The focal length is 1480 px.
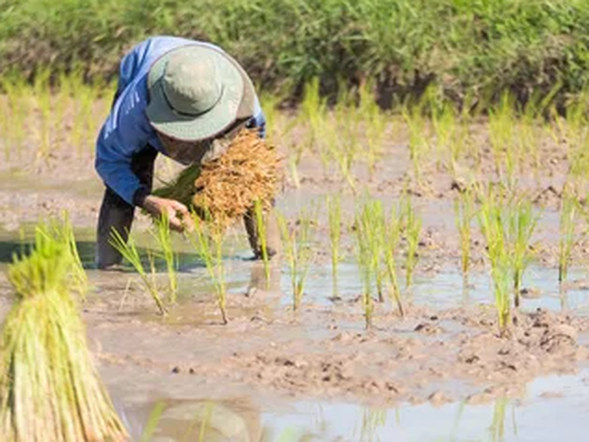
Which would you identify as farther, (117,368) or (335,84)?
(335,84)

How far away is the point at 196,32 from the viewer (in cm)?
1028

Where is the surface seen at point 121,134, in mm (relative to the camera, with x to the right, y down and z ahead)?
(-592, -297, 5121)

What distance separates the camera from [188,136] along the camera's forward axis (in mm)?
4884

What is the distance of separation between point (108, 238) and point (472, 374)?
6.26ft

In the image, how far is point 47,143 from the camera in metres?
8.46

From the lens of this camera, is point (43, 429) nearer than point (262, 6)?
Yes

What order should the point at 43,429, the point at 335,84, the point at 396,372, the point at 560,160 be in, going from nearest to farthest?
the point at 43,429, the point at 396,372, the point at 560,160, the point at 335,84

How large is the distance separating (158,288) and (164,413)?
146 centimetres

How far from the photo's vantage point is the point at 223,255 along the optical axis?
5941 millimetres

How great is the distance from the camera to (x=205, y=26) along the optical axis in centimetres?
1009

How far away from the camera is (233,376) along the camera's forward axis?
4.19 metres

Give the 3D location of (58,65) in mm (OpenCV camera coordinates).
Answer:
(-1699, -1119, 10773)

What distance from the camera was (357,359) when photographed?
4.27 meters

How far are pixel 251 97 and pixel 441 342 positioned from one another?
1.19 m

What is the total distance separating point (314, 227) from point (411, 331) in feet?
5.03

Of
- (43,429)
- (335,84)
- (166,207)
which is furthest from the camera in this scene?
(335,84)

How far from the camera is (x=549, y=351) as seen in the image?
14.2 feet

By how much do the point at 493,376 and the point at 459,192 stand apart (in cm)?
286

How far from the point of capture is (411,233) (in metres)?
5.18

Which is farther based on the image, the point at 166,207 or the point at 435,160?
the point at 435,160

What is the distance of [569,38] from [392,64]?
3.85 feet

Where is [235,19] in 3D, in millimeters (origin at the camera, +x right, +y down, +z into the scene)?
(-403, -1368, 10083)
